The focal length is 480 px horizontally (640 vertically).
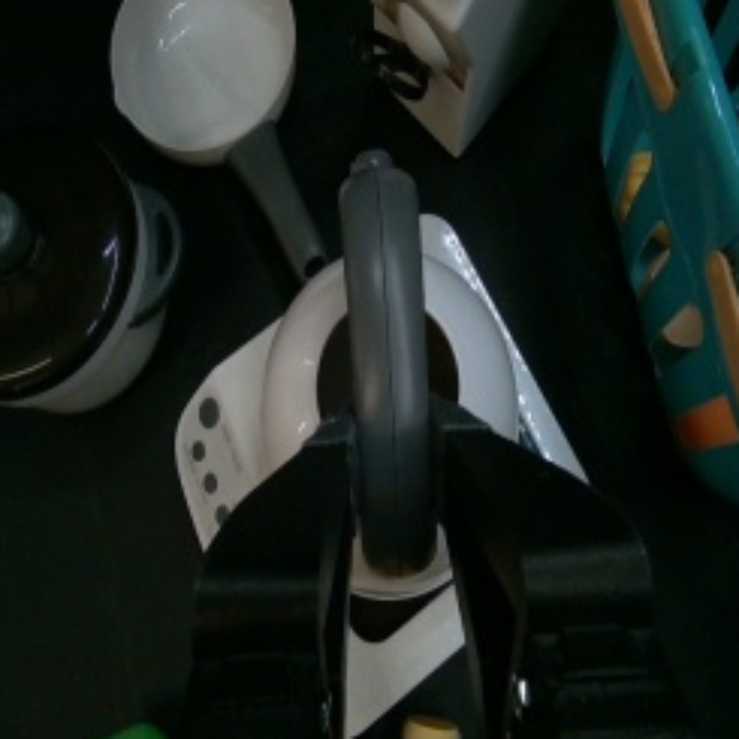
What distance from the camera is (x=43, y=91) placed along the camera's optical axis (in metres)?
0.335

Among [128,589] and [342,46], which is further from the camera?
[342,46]

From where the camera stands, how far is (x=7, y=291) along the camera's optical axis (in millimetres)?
227

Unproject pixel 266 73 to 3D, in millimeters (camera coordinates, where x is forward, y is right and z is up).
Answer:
(310, -68, 146)

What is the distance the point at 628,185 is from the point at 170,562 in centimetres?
29.4

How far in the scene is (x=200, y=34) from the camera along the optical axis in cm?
32.4

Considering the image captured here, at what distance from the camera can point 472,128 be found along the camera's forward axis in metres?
0.292

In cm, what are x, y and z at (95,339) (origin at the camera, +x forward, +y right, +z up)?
(23.2, -13.5, 1.1)

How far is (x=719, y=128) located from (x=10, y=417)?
1.222 feet

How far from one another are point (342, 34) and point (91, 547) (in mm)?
298

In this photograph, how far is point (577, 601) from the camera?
0.071 meters

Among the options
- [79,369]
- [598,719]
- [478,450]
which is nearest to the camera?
[598,719]

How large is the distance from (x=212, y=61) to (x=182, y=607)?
0.861 feet

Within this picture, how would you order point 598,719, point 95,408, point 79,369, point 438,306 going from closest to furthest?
point 598,719 < point 438,306 < point 79,369 < point 95,408

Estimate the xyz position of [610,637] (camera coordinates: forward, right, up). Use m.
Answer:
(0.072, 0.037, -0.031)

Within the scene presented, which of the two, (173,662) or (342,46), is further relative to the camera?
(342,46)

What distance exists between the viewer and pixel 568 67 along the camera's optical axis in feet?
1.063

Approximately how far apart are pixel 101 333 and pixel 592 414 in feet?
0.878

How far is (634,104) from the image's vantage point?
0.722 feet

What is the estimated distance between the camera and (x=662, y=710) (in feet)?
0.213

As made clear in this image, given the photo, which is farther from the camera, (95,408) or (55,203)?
(95,408)

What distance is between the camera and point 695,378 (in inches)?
8.49

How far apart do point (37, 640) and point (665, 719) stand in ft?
1.007
